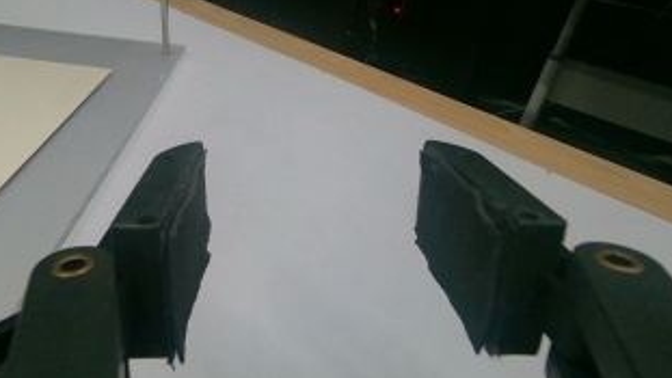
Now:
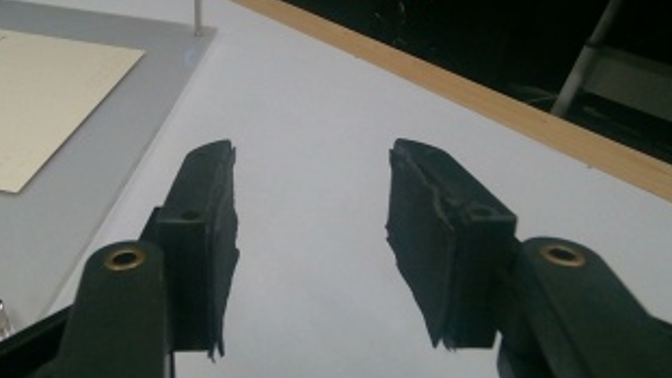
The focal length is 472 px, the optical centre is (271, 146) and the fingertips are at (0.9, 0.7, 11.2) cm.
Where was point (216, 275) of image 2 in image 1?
[174, 280]
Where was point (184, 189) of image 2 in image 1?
[143, 193]
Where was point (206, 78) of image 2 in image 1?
[174, 95]
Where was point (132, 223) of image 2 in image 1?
[96, 239]
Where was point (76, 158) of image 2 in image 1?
[39, 177]
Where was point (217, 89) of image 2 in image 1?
[185, 105]
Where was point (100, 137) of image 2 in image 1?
[64, 154]
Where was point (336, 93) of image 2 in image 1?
[304, 107]
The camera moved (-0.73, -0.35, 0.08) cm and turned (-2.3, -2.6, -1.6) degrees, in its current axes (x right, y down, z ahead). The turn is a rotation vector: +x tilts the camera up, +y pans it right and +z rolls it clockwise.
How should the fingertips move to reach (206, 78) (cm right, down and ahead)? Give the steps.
In image 1: (174, 95)
Lens distortion: small
With the camera's turn undone = (174, 95) rotated by (2.3, 2.6, 1.6) degrees = (197, 74)
Shift in x = 197 - 206 = -9 px, too small to triangulate
Depth ≈ 36.0 cm
Right of the camera = (x - centre x) × depth / focal length = (206 - 271) × 36.0 / 472 = -5.0 cm
Down from the camera = (y - centre y) × depth / focal length = (78 - 146) × 36.0 / 472 = -5.2 cm
Offset = (right, down, depth) - fingertips = (-5.0, -5.2, 36.0) - (0.9, 0.7, 11.2) = (-5.9, -5.9, 24.8) cm
If I closed now, would that point be between the fingertips? no
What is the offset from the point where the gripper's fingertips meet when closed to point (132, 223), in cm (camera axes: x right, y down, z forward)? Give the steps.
In image 1: (96, 239)
Lens distortion: small, but the point shifts too little to triangulate reliably
Depth ≈ 22.7 cm
Right of the camera = (x - centre x) × depth / focal length = (132 - 271) × 22.7 / 472 = -6.7 cm
Down from the camera = (y - centre y) × depth / focal length = (223 - 146) × 22.7 / 472 = 3.7 cm
Offset = (right, down, depth) - fingertips = (-6.7, 3.7, 22.7) - (0.9, 0.7, 11.2) = (-7.6, 3.0, 11.5) cm
If I closed now, would that point be between the fingertips? no
